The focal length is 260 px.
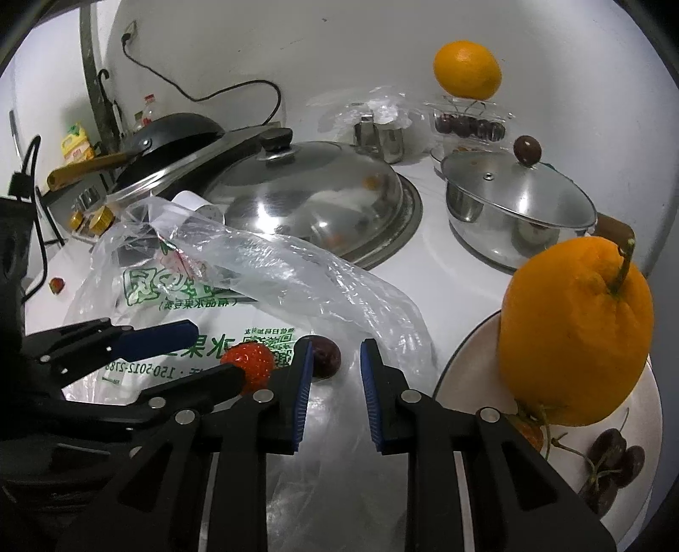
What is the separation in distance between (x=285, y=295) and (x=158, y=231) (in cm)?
14.6

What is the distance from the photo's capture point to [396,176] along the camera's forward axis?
28.8 cm

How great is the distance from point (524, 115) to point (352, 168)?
0.374 metres

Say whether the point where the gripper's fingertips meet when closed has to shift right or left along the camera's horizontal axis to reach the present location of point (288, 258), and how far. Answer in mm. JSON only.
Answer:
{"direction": "left", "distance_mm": 29}

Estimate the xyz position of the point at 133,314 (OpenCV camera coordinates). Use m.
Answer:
(-0.214, 0.038, 0.215)

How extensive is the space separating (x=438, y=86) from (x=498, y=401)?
48.7 cm

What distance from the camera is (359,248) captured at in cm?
23.8

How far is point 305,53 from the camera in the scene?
15.17 inches

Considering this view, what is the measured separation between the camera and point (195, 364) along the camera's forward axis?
0.561 feet

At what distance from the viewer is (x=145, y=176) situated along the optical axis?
0.308 meters

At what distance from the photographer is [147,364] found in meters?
0.172

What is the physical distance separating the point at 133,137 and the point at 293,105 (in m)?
0.363

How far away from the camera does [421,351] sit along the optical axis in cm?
11.6

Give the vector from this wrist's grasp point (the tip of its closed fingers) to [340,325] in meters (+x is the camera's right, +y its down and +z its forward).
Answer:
(0.002, -0.011, 0.011)

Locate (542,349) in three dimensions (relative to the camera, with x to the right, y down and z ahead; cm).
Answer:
(7.8, 2.7, 7.3)

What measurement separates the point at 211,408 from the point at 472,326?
16.9 cm

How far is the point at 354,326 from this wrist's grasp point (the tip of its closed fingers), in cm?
1.5

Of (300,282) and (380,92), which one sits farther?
(380,92)

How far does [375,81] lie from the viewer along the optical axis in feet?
1.276

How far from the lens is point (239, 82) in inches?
18.44

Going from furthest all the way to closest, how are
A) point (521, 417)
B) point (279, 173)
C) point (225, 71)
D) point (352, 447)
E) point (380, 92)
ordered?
point (225, 71) → point (380, 92) → point (279, 173) → point (352, 447) → point (521, 417)

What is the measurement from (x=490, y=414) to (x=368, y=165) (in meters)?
0.263

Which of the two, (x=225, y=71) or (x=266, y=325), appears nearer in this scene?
(x=266, y=325)

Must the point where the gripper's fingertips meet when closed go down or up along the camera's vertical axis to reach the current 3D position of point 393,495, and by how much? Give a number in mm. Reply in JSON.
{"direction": "down", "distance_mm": 73}

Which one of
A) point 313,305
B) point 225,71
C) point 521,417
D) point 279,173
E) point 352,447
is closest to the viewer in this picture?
point 521,417

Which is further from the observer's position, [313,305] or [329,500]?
[313,305]

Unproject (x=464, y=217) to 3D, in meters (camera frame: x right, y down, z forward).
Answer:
(0.115, -0.054, 0.208)
